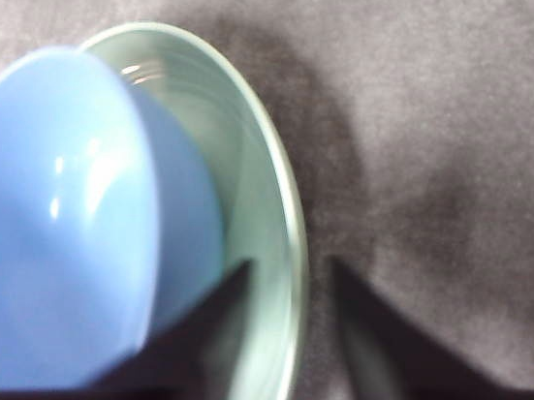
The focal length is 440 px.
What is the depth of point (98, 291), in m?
0.185
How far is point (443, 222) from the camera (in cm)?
12.8
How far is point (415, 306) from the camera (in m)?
0.129
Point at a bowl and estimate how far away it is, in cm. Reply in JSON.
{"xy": [161, 58], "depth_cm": 18.6}
